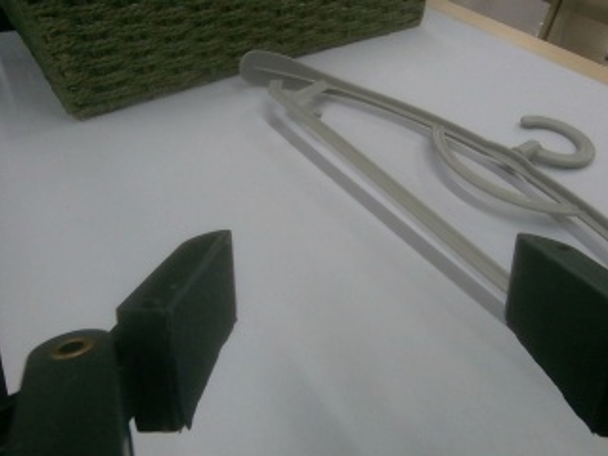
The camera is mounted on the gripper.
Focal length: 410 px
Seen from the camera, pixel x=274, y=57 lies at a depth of 34.8 cm.
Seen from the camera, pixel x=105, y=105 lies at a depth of 32.9 cm.
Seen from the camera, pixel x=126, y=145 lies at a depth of 30.5 cm.
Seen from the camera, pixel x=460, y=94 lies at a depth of 35.8 cm.
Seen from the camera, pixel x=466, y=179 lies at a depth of 26.1 cm.
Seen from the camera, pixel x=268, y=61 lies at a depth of 35.0 cm.
